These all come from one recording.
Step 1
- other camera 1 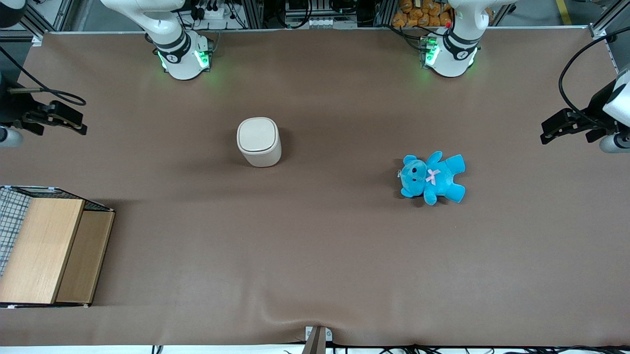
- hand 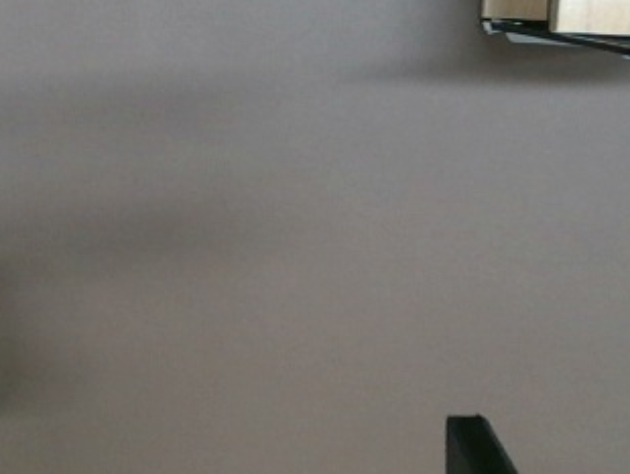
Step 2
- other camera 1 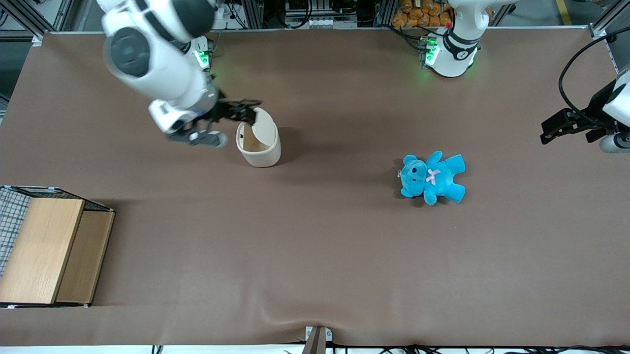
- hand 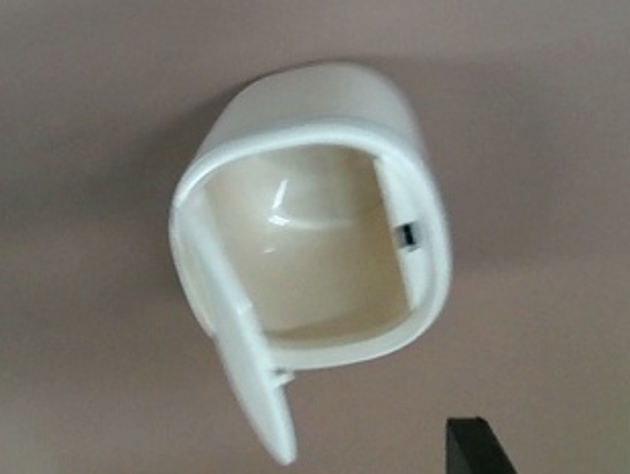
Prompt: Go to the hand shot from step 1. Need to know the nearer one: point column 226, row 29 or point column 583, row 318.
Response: When point column 226, row 29 and point column 583, row 318 are compared by distance to the camera, the closer is point column 226, row 29.

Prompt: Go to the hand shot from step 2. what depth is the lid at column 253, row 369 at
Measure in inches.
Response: The estimated depth of the lid at column 253, row 369 from the camera is 15.0 in.

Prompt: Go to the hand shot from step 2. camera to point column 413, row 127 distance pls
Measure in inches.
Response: The camera is separated from point column 413, row 127 by 17.9 in.

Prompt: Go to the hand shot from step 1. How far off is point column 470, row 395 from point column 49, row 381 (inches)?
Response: The Euclidean distance from point column 49, row 381 to point column 470, row 395 measures 13.4 in.

